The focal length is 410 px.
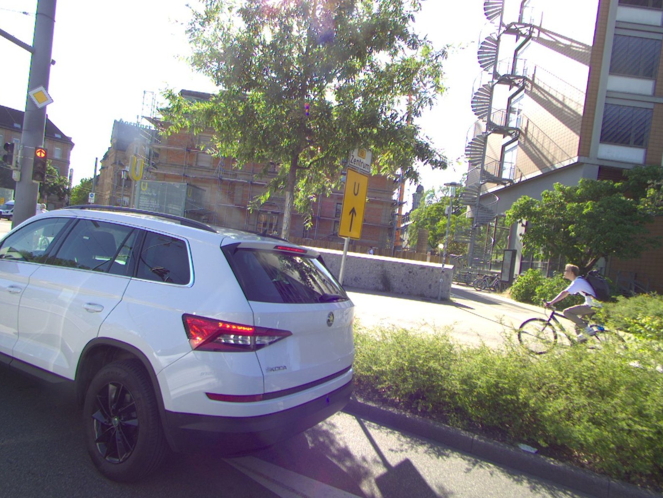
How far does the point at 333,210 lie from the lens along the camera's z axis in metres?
34.4

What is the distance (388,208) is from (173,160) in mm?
18481

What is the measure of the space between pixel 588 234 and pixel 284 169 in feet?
56.0

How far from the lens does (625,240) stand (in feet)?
59.4

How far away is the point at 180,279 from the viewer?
2.44 meters

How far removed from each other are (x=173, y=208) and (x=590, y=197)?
75.8ft

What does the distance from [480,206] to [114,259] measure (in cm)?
3175

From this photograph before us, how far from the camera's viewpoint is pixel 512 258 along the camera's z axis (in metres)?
23.6

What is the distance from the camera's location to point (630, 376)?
418 centimetres

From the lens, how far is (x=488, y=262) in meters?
30.4

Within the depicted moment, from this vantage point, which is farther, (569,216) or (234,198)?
(234,198)

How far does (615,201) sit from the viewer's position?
1865 centimetres

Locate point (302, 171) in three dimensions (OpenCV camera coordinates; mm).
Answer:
(-455, -1149, 6362)

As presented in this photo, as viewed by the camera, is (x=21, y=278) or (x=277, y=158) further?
(x=277, y=158)

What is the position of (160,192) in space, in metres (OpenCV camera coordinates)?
(-10.80, -3.41, 25.41)

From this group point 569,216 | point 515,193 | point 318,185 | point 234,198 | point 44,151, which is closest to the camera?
point 318,185

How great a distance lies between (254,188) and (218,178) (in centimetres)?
294

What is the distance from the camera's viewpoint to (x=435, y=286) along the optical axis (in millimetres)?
15808

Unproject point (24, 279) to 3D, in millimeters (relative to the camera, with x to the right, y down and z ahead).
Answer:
(-2365, 222, 3046)

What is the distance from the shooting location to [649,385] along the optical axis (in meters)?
3.78

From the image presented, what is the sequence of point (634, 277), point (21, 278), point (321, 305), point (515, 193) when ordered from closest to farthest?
1. point (321, 305)
2. point (21, 278)
3. point (634, 277)
4. point (515, 193)

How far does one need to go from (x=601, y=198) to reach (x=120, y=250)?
23.3m
